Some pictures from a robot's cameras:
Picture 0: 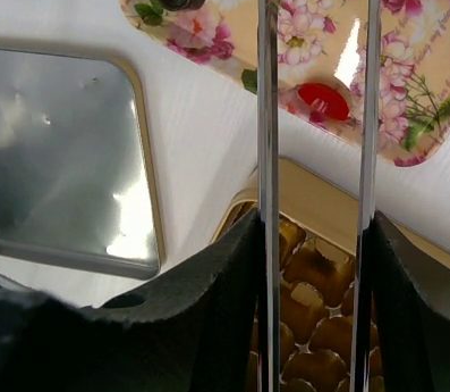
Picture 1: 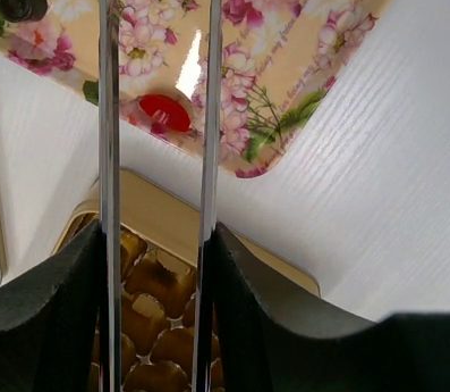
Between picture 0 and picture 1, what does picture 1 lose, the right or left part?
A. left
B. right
A
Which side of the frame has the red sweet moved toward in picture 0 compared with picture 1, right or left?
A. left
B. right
B
